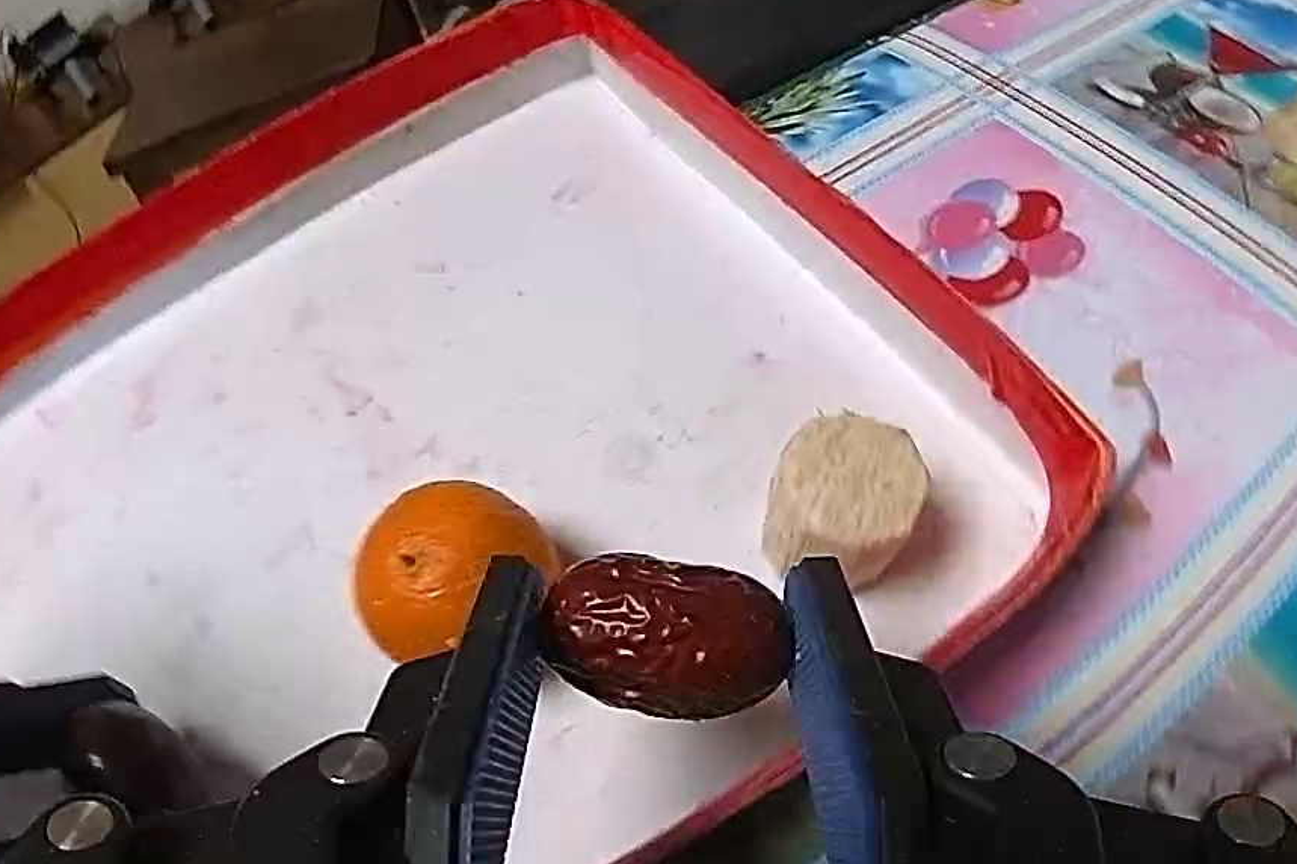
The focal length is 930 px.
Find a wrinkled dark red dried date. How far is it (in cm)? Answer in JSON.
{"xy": [665, 636], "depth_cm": 11.7}
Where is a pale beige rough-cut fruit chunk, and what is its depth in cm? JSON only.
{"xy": [844, 497], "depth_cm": 14.9}
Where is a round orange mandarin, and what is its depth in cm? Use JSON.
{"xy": [440, 562], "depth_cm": 14.7}
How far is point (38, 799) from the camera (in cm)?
15.4
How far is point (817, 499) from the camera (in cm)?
15.0
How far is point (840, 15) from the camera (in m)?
0.300
